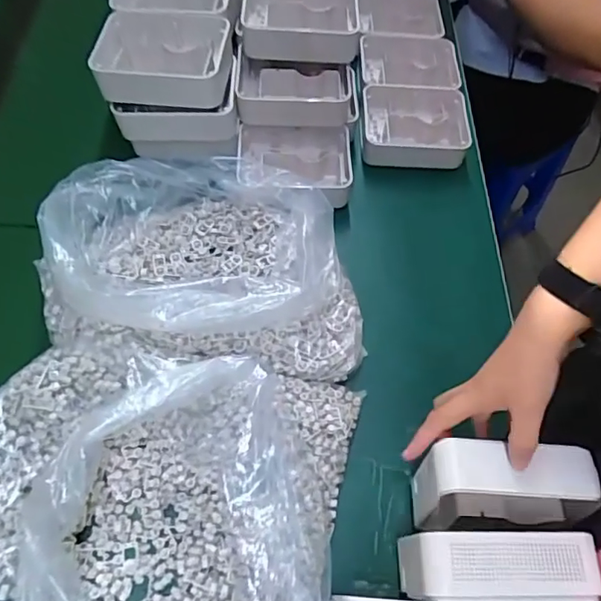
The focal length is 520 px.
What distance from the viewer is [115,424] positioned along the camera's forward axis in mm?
366

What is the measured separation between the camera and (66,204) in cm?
47.9

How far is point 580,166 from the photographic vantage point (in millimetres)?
1178

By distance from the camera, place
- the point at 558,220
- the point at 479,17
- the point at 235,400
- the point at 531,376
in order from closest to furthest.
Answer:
1. the point at 531,376
2. the point at 235,400
3. the point at 479,17
4. the point at 558,220

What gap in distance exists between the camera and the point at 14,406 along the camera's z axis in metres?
0.417

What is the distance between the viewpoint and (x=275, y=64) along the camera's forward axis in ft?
1.868

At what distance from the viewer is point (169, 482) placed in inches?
16.86

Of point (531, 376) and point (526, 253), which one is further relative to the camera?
point (526, 253)

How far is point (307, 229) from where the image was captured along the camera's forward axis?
487mm

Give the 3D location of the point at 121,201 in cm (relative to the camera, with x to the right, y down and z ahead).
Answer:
(-17.4, -9.7, 50.9)

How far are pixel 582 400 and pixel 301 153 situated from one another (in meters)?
0.409

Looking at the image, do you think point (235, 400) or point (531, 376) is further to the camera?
point (235, 400)

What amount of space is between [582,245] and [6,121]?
1.622 metres

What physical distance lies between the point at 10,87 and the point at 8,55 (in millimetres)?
95

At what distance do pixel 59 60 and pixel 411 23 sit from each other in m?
1.216

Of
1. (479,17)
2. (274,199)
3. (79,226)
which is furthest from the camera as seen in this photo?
(479,17)

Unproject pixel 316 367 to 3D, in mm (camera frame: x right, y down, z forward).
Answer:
(15, 61, 477)

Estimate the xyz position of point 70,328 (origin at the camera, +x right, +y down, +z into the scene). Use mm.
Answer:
(-208, 25, 477)

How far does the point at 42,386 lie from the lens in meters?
0.423

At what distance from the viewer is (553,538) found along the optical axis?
361mm

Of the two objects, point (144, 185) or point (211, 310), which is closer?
point (211, 310)

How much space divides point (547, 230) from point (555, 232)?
0.021m

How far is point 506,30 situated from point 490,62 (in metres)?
0.059
